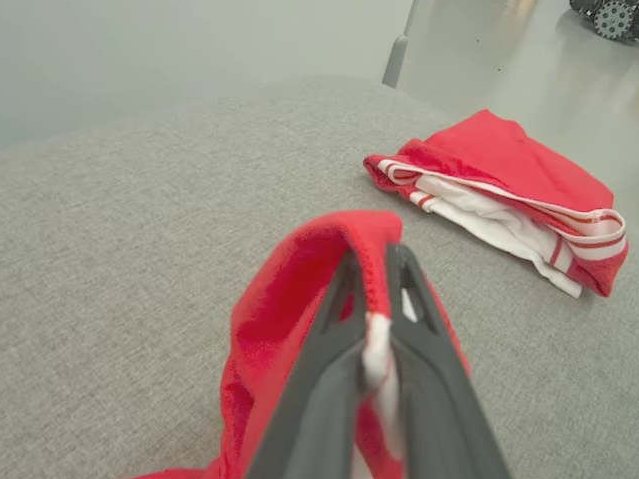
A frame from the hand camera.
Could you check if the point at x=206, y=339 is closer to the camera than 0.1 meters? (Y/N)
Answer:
N
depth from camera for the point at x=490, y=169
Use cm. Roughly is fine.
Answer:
I'd estimate 36 centimeters.
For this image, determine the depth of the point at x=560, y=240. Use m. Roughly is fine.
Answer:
The point at x=560, y=240 sits about 0.31 meters away.
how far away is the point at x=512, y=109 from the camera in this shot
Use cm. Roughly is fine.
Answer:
Depth: 166 centimeters.
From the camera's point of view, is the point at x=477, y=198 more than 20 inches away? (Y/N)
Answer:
N
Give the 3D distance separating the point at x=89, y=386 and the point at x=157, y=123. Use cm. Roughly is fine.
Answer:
Close to 23 centimeters.
